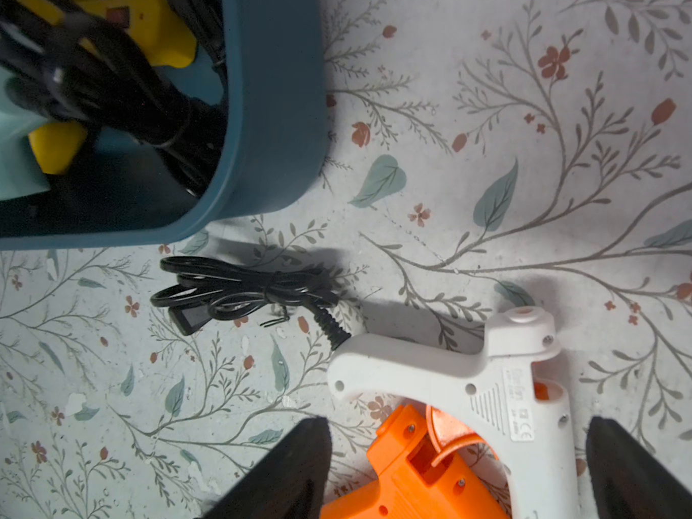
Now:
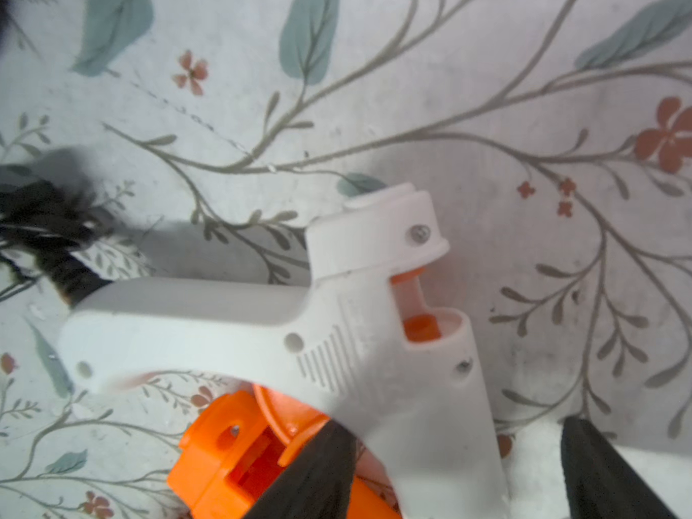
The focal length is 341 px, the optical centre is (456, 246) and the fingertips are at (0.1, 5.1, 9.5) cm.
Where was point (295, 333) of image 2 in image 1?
[472, 384]
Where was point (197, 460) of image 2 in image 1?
[389, 443]
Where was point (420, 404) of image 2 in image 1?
[537, 438]
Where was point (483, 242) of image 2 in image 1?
[580, 332]
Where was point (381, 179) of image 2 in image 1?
[522, 287]
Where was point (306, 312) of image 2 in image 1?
[481, 373]
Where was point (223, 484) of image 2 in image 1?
[404, 462]
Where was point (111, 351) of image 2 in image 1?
[359, 377]
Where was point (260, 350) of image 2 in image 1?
[450, 390]
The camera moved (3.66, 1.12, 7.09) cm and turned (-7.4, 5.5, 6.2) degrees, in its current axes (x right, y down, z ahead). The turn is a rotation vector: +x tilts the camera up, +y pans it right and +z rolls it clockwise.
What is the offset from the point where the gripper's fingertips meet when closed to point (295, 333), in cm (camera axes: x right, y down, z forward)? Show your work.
In image 1: (472, 384)
Lens distortion: small
Corrected for the turn = (472, 384) rotated by (7.4, -5.5, -6.2) degrees = (451, 334)
Disparity in x = 451 - 295 = 156 px
Pixels from centre = 451 - 456 = -5 px
Depth = (focal length × move right - pixels from centre × move ahead) / disparity = (341 × 3.66 - (-5) × 7.09) / 156 = (1248.06 - (-35.45)) / 156 = 1283.51 / 156 = 8.2 cm
Right of the camera = (x - centre x) × depth / focal length = (295 - 456) × 8.2 / 341 = -3.9 cm
Down from the camera = (y - centre y) × depth / focal length = (333 - 246) × 8.2 / 341 = 2.1 cm
From the fingertips = (right, down, depth) - fingertips = (-3.9, 2.1, 8.2) - (0.1, 5.1, 9.5) = (-4.0, -3.0, -1.3) cm
Would closing now pinch that exact spot? no
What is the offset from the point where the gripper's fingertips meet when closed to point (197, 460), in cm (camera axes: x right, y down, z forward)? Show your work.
In image 1: (389, 443)
Lens distortion: small
Corrected for the turn = (389, 443) rotated by (7.4, -5.5, -6.2) degrees = (378, 399)
Disparity in x = 378 - 197 = 181 px
Pixels from centre = 378 - 456 = -78 px
Depth = (focal length × move right - pixels from centre × move ahead) / disparity = (341 × 3.66 - (-78) × 7.09) / 181 = (1248.06 - (-553.02)) / 181 = 1801.08 / 181 = 10.0 cm
Right of the camera ≈ -7.6 cm
Down from the camera ≈ 5.8 cm
From the fingertips = (right, down, depth) - fingertips = (-7.6, 5.8, 10.0) - (0.1, 5.1, 9.5) = (-7.7, 0.7, 0.5) cm
Would closing now pinch that exact spot? no
